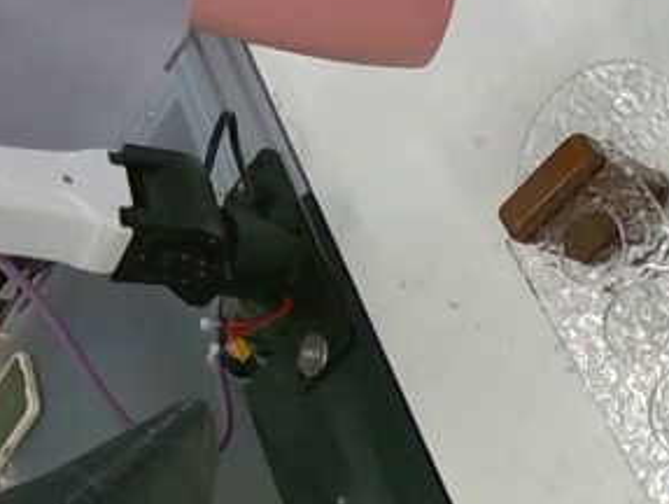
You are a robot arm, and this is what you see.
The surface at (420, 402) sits 58 cm from the camera.
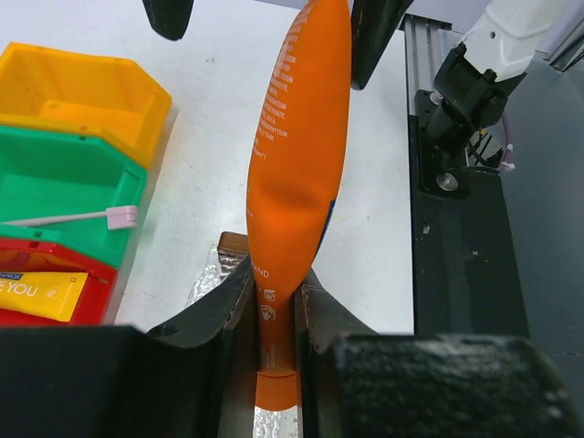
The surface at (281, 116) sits 9 cm from the camera.
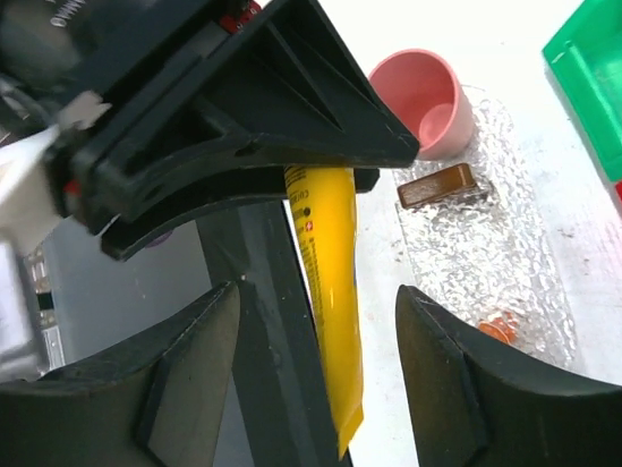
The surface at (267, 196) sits 19 cm from the camera.
